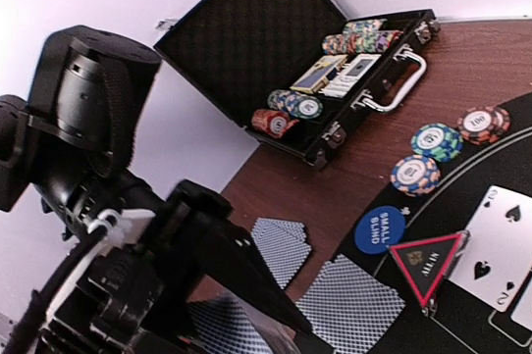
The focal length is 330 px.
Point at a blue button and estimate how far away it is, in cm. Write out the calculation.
Location: (381, 227)
Edges: (360, 250), (399, 211)
Span in the image = sqrt((399 - 360)^2 + (250 - 211)^2) = 55 px
Actual span: about 4.8 cm
Distance from the camera = focal length * actual span / span in the image = 330 * 4.8 / 55 = 28.8 cm
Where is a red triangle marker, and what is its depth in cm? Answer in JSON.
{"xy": [424, 261], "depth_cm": 22.3}
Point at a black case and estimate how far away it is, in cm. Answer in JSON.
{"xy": [252, 36], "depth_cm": 51.7}
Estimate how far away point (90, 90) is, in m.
0.149
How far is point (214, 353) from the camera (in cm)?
16.2
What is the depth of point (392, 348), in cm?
21.2
